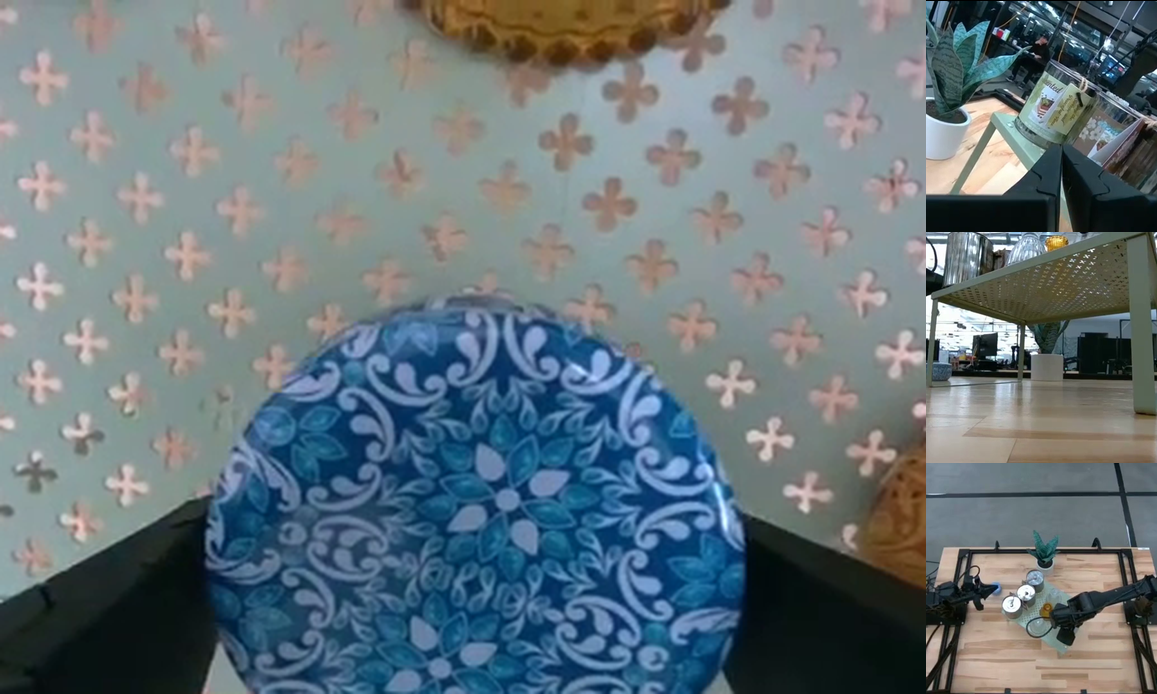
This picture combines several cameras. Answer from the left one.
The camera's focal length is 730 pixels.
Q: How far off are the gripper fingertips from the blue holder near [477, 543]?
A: ~1.7 cm
